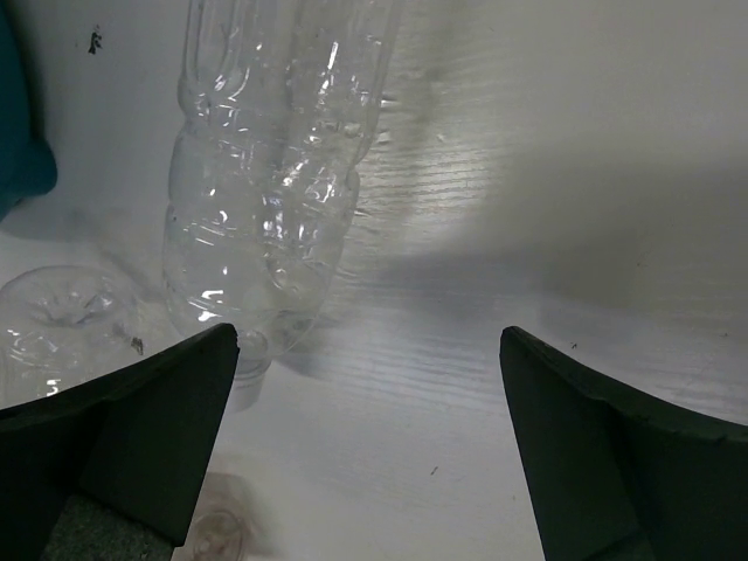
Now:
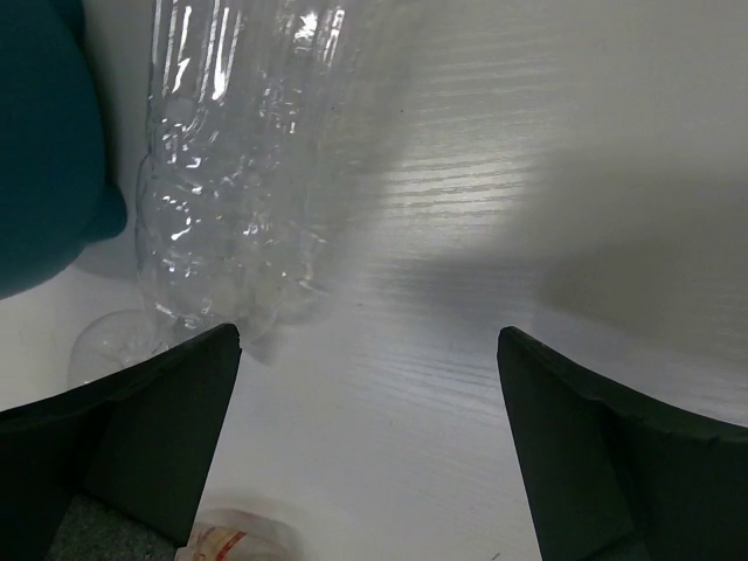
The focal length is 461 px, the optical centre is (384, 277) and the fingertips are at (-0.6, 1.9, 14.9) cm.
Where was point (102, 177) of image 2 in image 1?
[26, 129]
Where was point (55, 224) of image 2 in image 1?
out of view
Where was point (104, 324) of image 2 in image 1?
[25, 283]
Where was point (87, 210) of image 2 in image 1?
[9, 163]
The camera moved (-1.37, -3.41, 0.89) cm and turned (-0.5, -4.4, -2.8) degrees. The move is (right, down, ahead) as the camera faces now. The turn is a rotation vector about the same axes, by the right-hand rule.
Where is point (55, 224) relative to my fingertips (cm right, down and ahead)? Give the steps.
In image 1: out of view, so can't triangulate
Estimated depth: about 23.4 cm
Right of the camera: about -17.0 cm
Down from the camera: about -2.7 cm
Offset = (right, down, depth) - fingertips = (-17.0, -2.7, 23.4) - (-0.6, 1.9, 14.9) = (-16.4, -4.6, 8.5) cm
Between the fingers? no
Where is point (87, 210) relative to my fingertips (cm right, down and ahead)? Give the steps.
In image 1: (9, 163)
Lens distortion: small
Without the rotation = (9, 163) rotated by (0.5, 4.4, 2.8) degrees = (69, 149)
Parallax in y = 149 - 210 = -61 px
Pixels from centre = 149 - 277 = -128 px
Depth = (focal length * move down - pixels from centre * move ahead) / parallax = (461 * (-3.41) - (-128) * 0.89) / (-61) = (-1572.01 - (-113.92)) / (-61) = -1458.09 / (-61) = 23.9 cm
Right of the camera: about -15.7 cm
Down from the camera: about -3.5 cm
Offset = (right, down, depth) - fingertips = (-15.7, -3.5, 23.9) - (-0.6, 1.9, 14.9) = (-15.1, -5.4, 9.0) cm
Between the fingers? no
